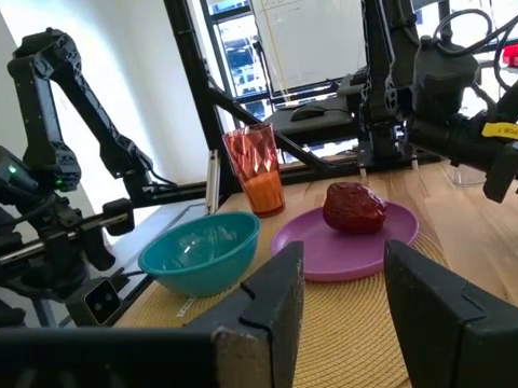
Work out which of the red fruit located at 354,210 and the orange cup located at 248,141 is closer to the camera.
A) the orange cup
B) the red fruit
B) the red fruit
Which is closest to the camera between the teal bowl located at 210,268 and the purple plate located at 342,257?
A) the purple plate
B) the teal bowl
B) the teal bowl
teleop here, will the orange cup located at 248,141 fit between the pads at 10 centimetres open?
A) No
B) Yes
B) Yes
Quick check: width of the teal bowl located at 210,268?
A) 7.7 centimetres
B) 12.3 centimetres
B) 12.3 centimetres
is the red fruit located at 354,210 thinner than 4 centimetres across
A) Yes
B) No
B) No
